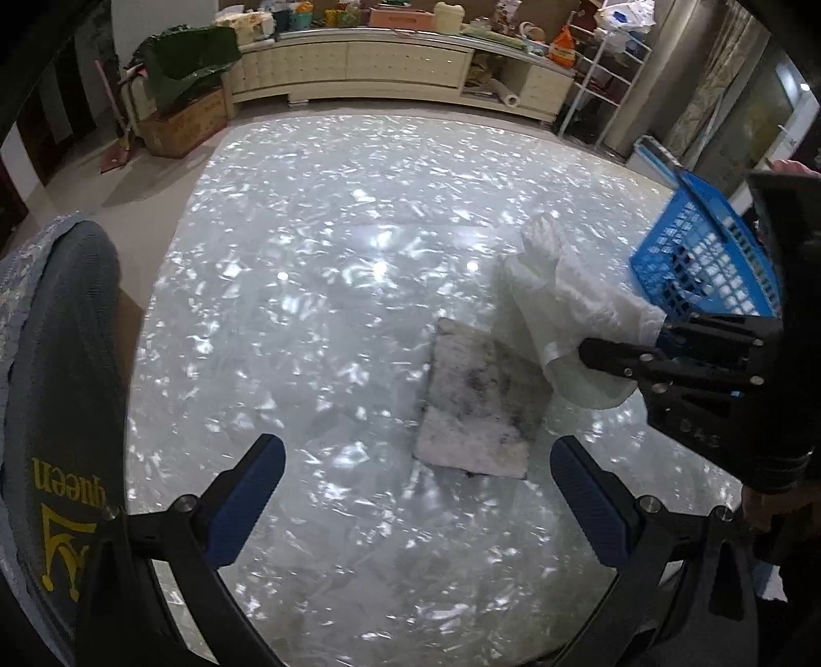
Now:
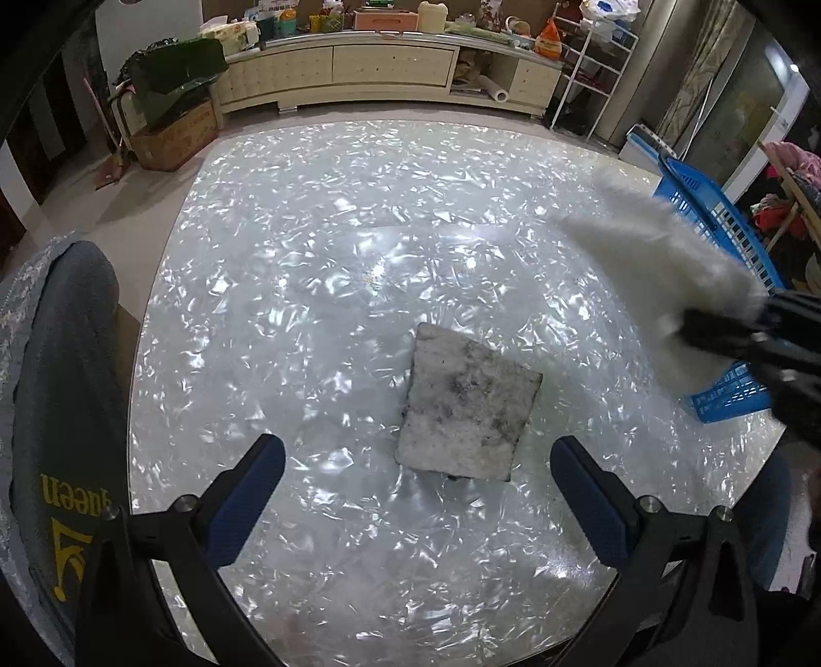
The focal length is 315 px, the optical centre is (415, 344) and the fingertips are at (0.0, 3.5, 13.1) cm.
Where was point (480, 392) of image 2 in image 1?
[499, 389]
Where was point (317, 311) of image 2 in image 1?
[333, 301]
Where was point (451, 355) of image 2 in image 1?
[471, 351]
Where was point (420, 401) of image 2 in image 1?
[440, 396]
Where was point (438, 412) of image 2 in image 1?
[458, 408]
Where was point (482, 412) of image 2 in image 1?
[501, 409]
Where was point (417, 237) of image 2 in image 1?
[437, 233]
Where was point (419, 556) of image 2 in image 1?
[432, 554]
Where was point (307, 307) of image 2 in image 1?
[323, 295]
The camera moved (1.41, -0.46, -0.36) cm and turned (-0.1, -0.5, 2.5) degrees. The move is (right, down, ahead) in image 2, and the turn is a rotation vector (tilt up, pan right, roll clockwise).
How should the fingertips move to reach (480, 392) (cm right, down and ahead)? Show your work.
Same point in image 1: (499, 389)
Lens distortion: small
With the camera's turn undone = (499, 389) rotated by (0.1, 0.5, -2.5) degrees = (504, 385)
Parallax in x = 504 − 480 = 24 px
Pixels from centre = 504 − 415 = 89 px
Depth = (focal length × move right − pixels from centre × move ahead) ÷ parallax = (315 × 1.41 − 89 × (-0.36)) ÷ 24 = (444.15 − (-32.04)) ÷ 24 = 476.19 ÷ 24 = 19.8 cm
Right of the camera = (x − centre x) × depth ÷ focal length = (480 − 415) × 19.8 ÷ 315 = 4.1 cm
Down from the camera = (y − centre y) × depth ÷ focal length = (392 − 344) × 19.8 ÷ 315 = 3.0 cm
From the fingertips = (right, down, depth) − fingertips = (4.1, 3.0, 19.8) − (0.0, 3.5, 13.1) = (4.1, -0.5, 6.7) cm
Between the fingers? no
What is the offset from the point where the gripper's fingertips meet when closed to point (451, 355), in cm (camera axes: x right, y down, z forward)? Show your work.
Same point in image 1: (471, 351)
Lens distortion: small
With the camera's turn undone = (471, 351) rotated by (0.1, 0.5, -2.5) degrees = (474, 348)
Parallax in x = 474 − 451 = 23 px
Pixels from centre = 474 − 415 = 59 px
Depth = (focal length × move right − pixels from centre × move ahead) ÷ parallax = (315 × 1.41 − 59 × (-0.36)) ÷ 23 = (444.15 − (-21.24)) ÷ 23 = 465.39 ÷ 23 = 20.2 cm
Right of the camera = (x − centre x) × depth ÷ focal length = (451 − 415) × 20.2 ÷ 315 = 2.3 cm
Down from the camera = (y − centre y) × depth ÷ focal length = (355 − 344) × 20.2 ÷ 315 = 0.7 cm
From the fingertips = (right, down, depth) − fingertips = (2.3, 0.7, 20.2) − (0.0, 3.5, 13.1) = (2.3, -2.8, 7.1) cm
Between the fingers? no
